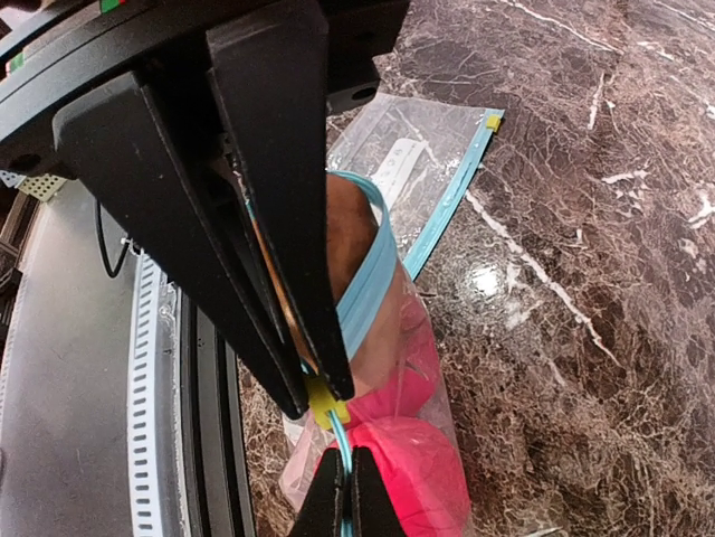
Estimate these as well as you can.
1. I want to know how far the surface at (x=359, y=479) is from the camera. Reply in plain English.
About 76 mm from the camera.
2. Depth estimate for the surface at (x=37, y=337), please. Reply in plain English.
The camera is 410 mm from the surface at (x=37, y=337).
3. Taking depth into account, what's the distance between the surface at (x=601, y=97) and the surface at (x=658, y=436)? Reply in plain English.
Looks like 269 mm.
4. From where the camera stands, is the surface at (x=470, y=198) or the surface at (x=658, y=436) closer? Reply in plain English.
The surface at (x=658, y=436) is the nearer one.
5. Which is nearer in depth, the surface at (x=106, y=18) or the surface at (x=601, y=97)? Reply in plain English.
It looks like the surface at (x=106, y=18) is nearer.
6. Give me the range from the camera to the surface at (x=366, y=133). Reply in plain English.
Looks like 333 mm.
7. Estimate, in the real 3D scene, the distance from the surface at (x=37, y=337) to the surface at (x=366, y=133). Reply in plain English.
They're about 508 mm apart.
